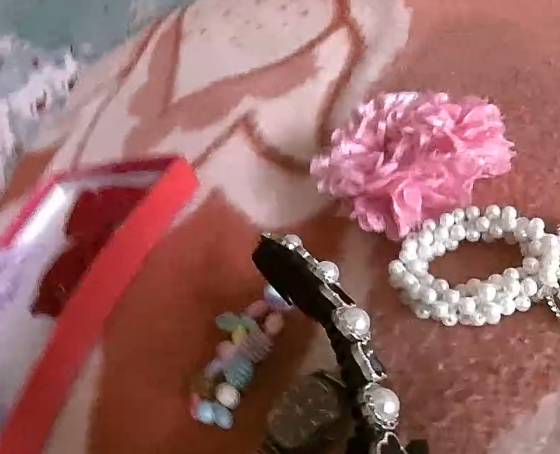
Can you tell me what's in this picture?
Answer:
Several accessories, including beaded pieces, a black item studded with pearls and a ruffled pink ornament, lie on a patterned brown and cream fabric beside a red-edged box.
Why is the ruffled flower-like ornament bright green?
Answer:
It isn't green; the ruffled ornament is pink.
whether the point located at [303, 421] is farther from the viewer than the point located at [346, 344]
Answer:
Yep
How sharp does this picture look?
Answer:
Somewhat blurry and grainy
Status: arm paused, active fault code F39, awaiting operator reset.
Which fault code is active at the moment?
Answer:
The active fault code is F39.
